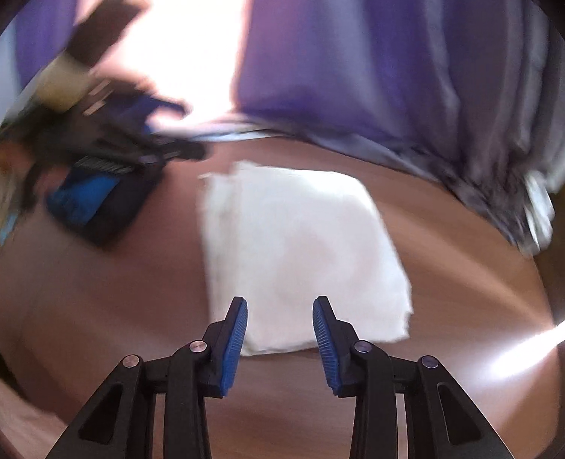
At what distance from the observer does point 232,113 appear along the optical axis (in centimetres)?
42.9

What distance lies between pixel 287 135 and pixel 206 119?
171 millimetres

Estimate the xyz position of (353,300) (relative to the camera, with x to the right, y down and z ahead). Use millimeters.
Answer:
(62, 61, 189)

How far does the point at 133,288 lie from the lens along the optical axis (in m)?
0.193

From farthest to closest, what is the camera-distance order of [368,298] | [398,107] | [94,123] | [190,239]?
[398,107] → [190,239] → [368,298] → [94,123]

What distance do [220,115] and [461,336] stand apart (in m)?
0.533

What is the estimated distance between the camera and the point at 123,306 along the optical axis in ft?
0.578

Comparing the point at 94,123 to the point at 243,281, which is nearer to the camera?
the point at 94,123

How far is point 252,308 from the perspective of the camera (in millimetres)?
182

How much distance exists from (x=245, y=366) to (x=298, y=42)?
453 millimetres

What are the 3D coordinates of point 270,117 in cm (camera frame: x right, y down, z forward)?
(-2.3, -22.7, 43.4)

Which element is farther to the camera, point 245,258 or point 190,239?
point 190,239

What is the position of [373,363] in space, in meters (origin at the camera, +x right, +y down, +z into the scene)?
(0.031, 0.045, 0.066)

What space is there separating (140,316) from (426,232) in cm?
34.1

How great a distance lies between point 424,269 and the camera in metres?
0.228

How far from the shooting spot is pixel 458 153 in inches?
13.87

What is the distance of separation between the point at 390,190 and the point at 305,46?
27.9cm

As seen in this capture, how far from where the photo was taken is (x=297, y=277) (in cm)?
19.8

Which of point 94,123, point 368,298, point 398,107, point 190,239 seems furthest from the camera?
point 398,107

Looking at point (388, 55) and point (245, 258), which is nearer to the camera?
point (245, 258)

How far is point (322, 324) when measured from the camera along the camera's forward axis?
0.094m

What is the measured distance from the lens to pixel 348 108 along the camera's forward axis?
0.378 metres

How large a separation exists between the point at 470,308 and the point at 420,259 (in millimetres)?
93
